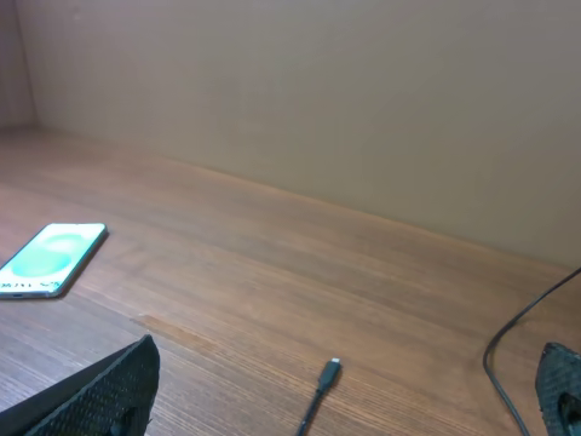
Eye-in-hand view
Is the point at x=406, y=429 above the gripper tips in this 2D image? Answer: no
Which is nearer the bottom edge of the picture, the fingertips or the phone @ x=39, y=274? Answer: the fingertips
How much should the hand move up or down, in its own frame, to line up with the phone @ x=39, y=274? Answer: 5.7 in down
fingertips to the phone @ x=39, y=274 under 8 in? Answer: no
